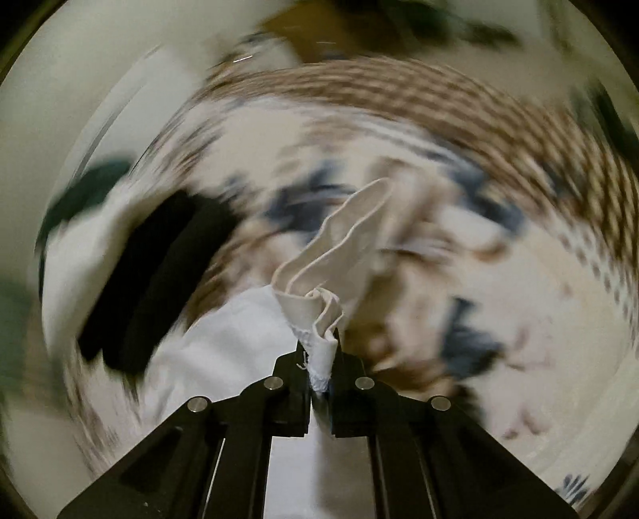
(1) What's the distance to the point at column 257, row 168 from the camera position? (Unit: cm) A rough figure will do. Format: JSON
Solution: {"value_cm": 32}
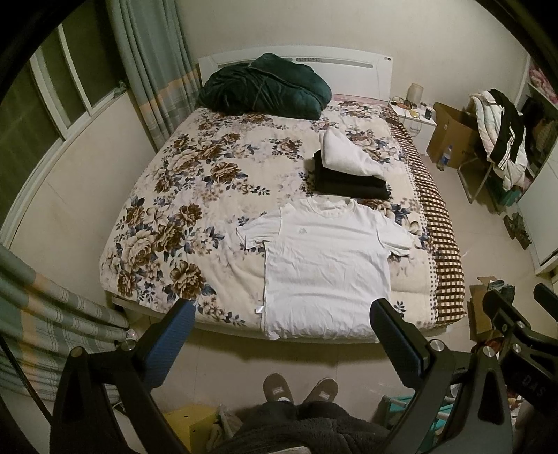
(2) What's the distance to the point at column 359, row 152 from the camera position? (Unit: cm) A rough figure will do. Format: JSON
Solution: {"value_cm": 81}
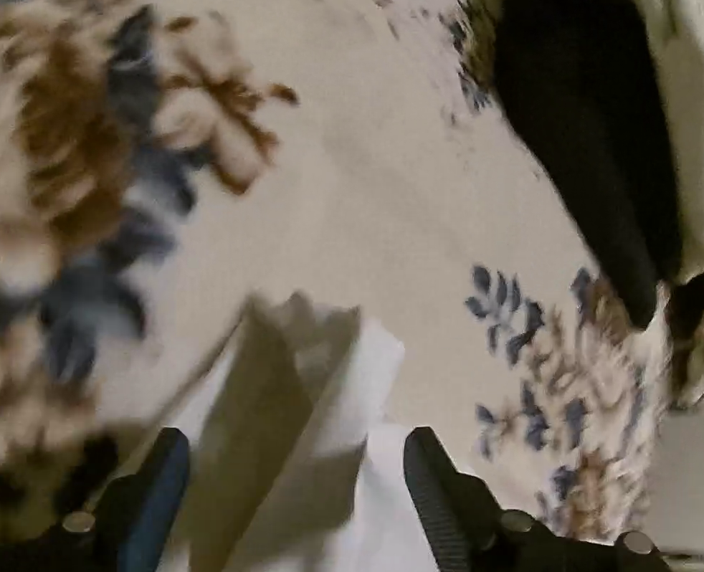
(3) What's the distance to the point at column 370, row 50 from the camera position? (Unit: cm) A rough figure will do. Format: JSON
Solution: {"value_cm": 22}
